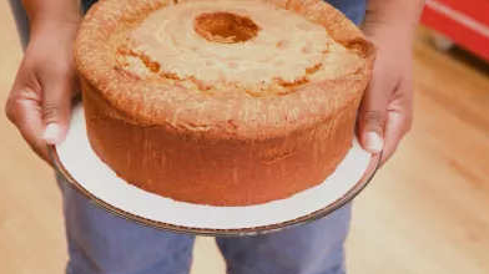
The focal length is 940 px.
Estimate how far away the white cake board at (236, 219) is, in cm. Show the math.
Endpoints: (51, 147), (365, 188)
True size ≈ 24.8 cm
Size in pixels = √((365 − 51)² + (188 − 147)²) = 317 px
Depth = focal length × true size ÷ size in pixels = 940 × 24.8 ÷ 317 = 73.5 cm
